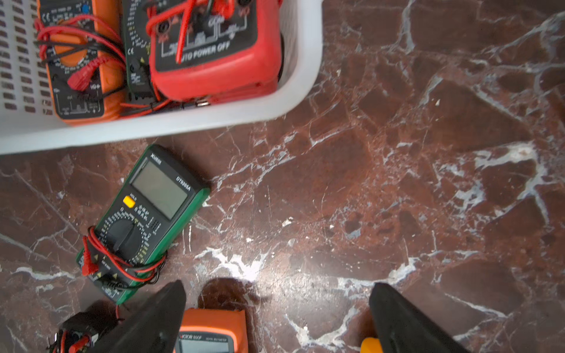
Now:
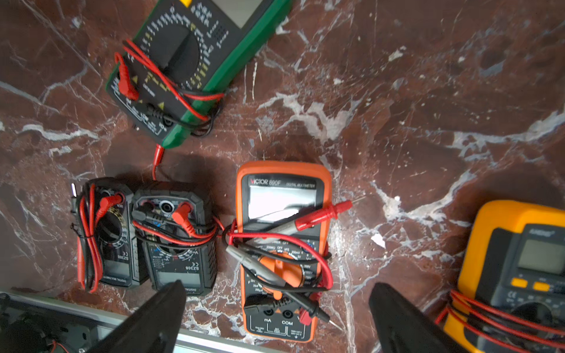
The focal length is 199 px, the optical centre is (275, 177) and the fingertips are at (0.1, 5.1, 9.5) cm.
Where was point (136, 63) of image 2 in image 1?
[96, 248]
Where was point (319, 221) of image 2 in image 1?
out of view
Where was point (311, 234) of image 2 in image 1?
out of view
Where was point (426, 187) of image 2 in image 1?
[325, 319]
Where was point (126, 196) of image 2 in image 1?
[92, 336]
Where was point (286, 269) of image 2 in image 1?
out of view
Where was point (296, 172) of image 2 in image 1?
[212, 331]
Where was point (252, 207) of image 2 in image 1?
out of view
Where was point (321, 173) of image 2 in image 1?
[230, 331]
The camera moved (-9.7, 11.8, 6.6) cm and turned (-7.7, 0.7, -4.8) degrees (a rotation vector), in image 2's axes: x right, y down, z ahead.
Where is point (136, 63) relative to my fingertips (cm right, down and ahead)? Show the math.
In image 1: (96, 248)
Lens distortion: small, but non-square pixels can throw off triangulation
Depth by eye ≈ 17.1 cm
Right of the camera ≈ -12.0 cm
Down from the camera ≈ -9.1 cm
Offset = (right, down, depth) − fingertips = (-12.0, -9.1, 17.1) − (0.1, 5.1, 9.5) = (-12.1, -14.2, 7.6) cm
Between the fingers? no
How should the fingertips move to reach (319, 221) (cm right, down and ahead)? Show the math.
In image 1: out of view, so can't triangulate
Depth by eye ≈ 15.5 cm
Right of the camera ≈ 3.5 cm
Down from the camera ≈ 3.2 cm
Offset = (right, down, depth) − fingertips = (3.5, 3.2, 15.5) − (0.1, 5.1, 9.5) = (3.4, -1.9, 6.0) cm
Between the fingers? no
